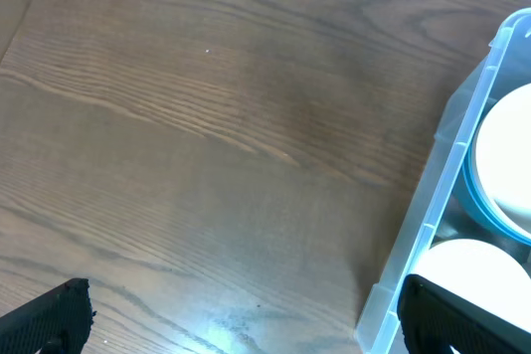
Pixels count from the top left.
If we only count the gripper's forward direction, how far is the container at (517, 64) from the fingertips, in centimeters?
30.8 cm

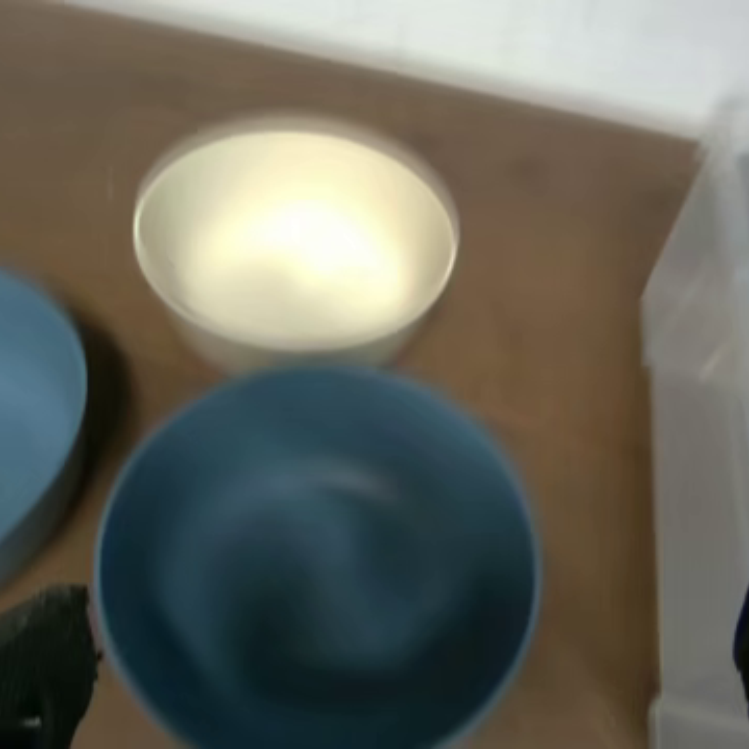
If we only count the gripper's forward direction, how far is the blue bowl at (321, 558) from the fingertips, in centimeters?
17.7 cm

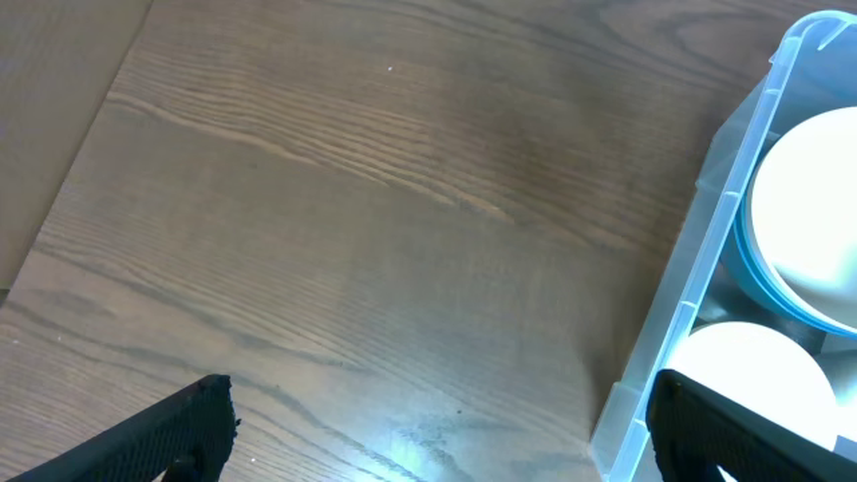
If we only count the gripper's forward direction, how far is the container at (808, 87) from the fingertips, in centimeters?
30.8 cm

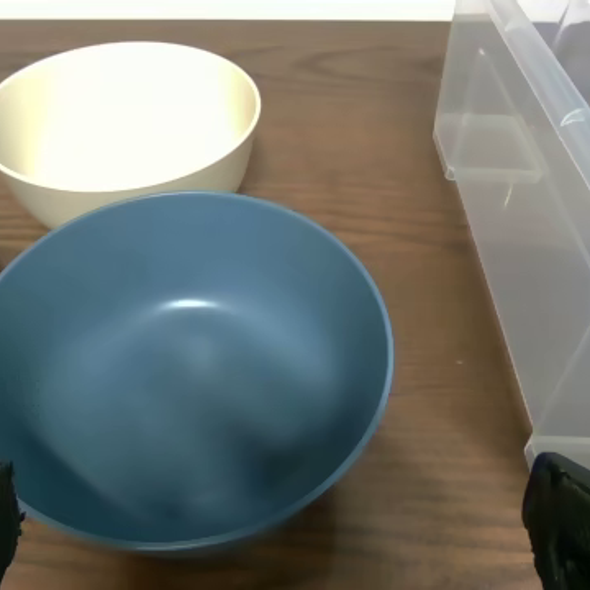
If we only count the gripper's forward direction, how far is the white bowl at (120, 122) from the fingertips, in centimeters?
33.1 cm

